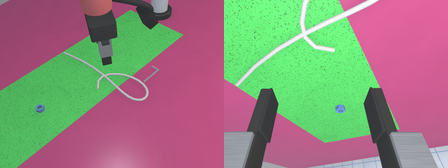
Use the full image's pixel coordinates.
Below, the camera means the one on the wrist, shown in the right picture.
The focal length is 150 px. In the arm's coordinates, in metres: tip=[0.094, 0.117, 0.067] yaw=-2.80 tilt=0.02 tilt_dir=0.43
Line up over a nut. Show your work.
Nut: pixel (340, 109)
Where the gripper would land: (321, 27)
Offset right in the image ≈ 0.040 m
Offset up in the image ≈ -0.181 m
Image right, in the arm's axes = (cos(yaw), sin(yaw)) = (cos(-2.80), sin(-2.80)) = (-0.942, -0.335)
Image up, in the arm's axes = (-sin(yaw), cos(yaw)) = (0.335, -0.942)
Move = offset right × image right + offset up × image up = 0.040 × (-0.942, -0.335) + (-0.181) × (0.335, -0.942) = (-0.098, 0.157) m
Goal = tip + move = (0.094, 0.117) + (-0.098, 0.157) = (-0.004, 0.274) m
Distance to move = √((-0.098)² + 0.157²) = 0.185 m
Lined up before moving (within 0.02 m)? 0.185 ≥ 0.02, so no
